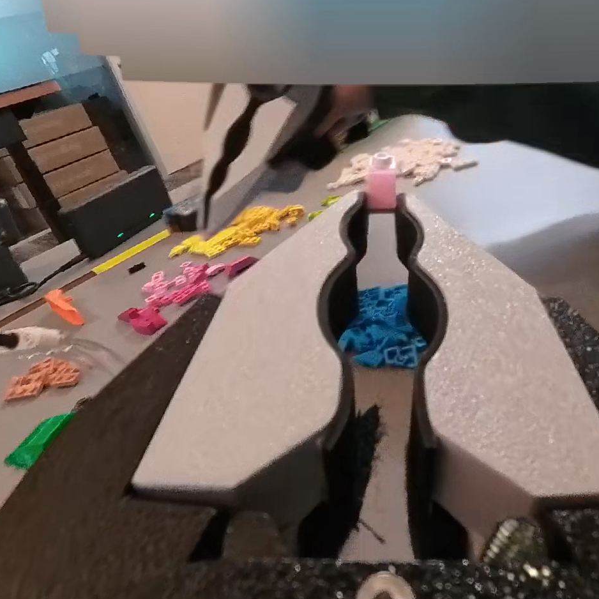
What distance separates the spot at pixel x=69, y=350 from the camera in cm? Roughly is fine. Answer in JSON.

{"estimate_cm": 41}

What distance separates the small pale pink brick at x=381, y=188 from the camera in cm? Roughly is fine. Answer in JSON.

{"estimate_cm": 13}

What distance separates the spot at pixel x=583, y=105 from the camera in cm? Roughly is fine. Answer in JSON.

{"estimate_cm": 29}

